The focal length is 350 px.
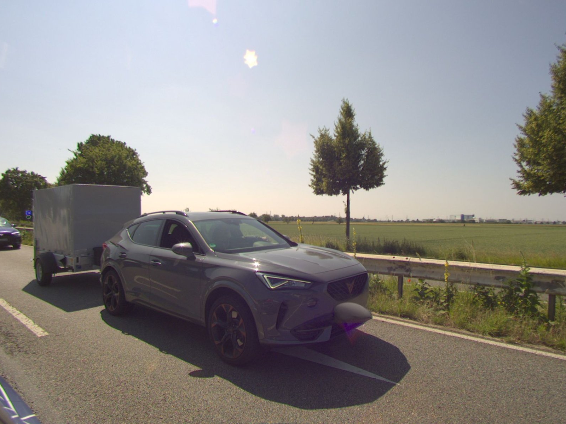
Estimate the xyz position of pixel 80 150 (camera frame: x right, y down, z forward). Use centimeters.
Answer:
(-2686, -796, 4658)

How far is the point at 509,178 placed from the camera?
17001 mm

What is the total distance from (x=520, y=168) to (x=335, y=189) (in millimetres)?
9864

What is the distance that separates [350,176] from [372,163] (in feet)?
5.07

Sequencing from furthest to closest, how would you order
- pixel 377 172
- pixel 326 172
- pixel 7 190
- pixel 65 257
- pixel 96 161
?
pixel 7 190 > pixel 96 161 > pixel 326 172 > pixel 377 172 > pixel 65 257

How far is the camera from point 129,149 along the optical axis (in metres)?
48.9

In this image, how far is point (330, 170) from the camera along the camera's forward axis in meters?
22.7

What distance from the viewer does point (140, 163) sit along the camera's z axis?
4481cm

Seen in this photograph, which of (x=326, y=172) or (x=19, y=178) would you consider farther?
(x=19, y=178)

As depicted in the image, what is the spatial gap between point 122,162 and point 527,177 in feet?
140

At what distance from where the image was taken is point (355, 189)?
23.0 m

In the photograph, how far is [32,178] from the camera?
76.5 m

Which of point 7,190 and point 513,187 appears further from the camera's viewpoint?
point 7,190

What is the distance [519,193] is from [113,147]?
1834 inches

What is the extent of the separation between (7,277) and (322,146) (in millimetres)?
17883

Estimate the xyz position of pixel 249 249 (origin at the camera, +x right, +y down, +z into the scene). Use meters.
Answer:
(-0.40, 0.44, 4.24)

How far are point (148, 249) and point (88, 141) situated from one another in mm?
49858

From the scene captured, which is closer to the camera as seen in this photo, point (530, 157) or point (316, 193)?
point (530, 157)

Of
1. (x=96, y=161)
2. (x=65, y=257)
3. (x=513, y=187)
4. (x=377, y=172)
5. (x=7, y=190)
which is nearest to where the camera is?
(x=65, y=257)

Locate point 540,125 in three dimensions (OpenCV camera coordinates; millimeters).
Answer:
(11337, -3695, 15627)

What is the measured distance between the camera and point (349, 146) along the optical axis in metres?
22.3

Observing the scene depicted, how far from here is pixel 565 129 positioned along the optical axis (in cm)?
1481

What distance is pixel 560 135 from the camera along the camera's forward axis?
48.2ft
